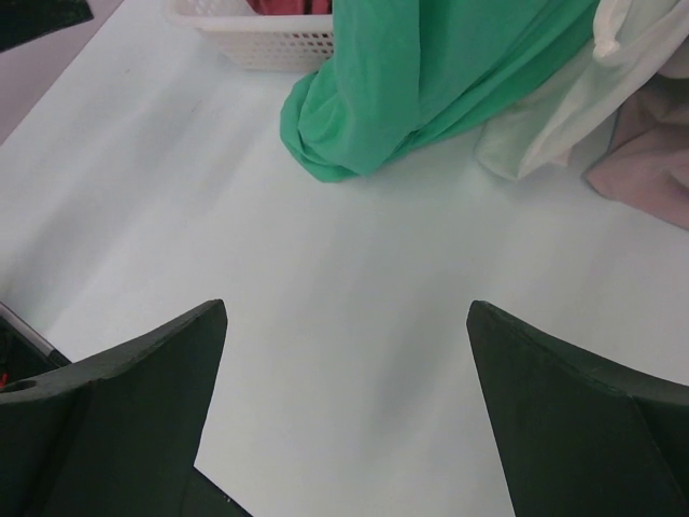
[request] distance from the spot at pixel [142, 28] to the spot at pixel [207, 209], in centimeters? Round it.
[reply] 33
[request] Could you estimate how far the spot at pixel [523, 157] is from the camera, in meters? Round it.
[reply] 0.31
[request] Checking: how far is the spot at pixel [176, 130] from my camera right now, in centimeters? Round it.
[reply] 51
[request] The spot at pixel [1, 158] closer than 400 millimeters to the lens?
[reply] no
